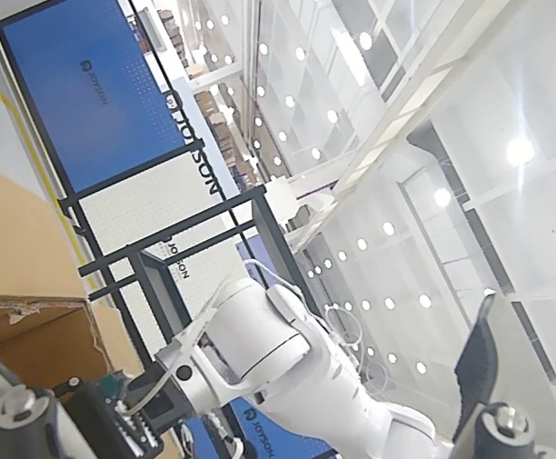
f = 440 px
The range from the camera to the spot at (247, 2) is 19 ft.
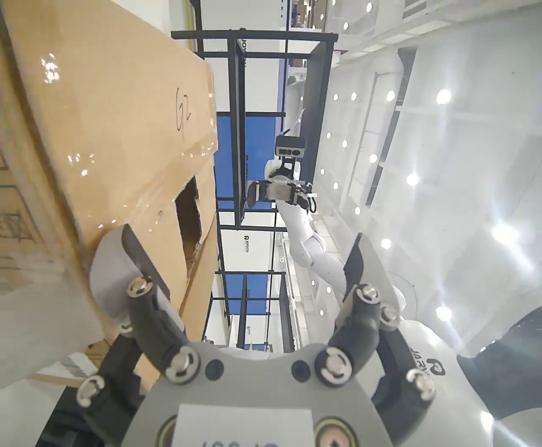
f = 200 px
The range from the camera to the spot at (457, 136) is 12 ft.
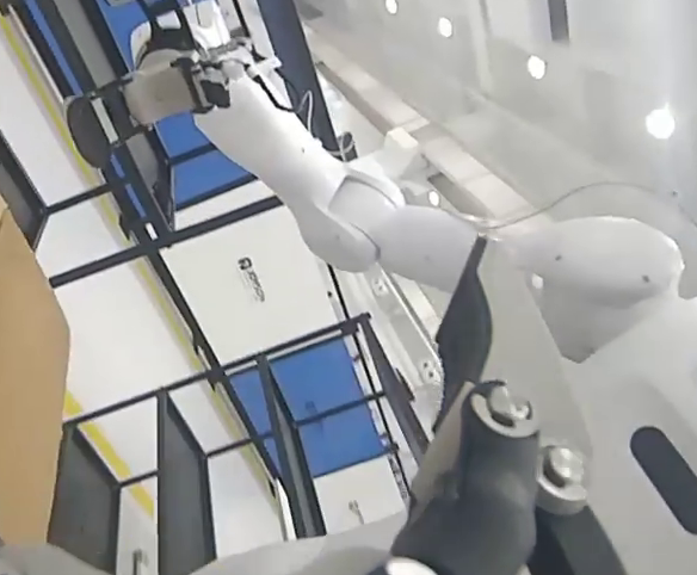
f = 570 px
The range from the camera to the spot at (30, 98) is 8 ft.
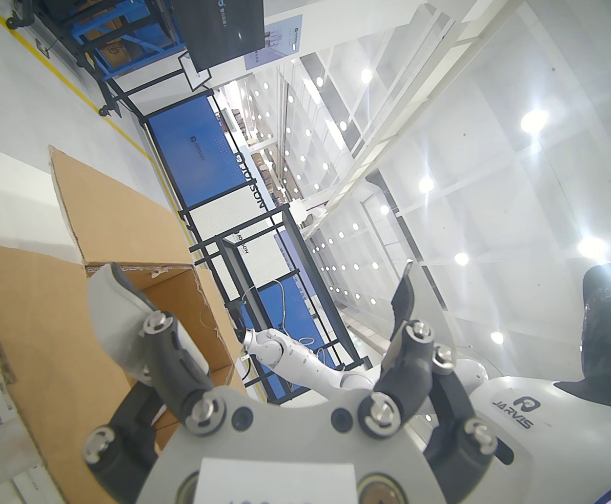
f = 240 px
The range from the camera to the spot at (409, 171) is 17 ft.
